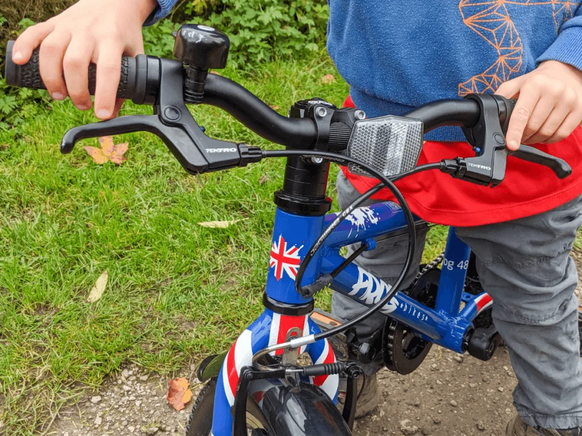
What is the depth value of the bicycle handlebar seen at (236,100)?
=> The camera is 69.2 cm from the bicycle handlebar seen at (236,100).
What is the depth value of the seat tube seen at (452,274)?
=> The camera is 122.2 cm from the seat tube seen at (452,274).
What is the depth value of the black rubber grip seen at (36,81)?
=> The camera is 65.6 cm from the black rubber grip seen at (36,81).
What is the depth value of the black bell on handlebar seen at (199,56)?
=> The camera is 63.7 cm from the black bell on handlebar seen at (199,56).
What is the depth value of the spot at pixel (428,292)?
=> The camera is 129.4 cm from the spot at pixel (428,292).
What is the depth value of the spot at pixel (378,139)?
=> The camera is 71.0 cm from the spot at pixel (378,139).
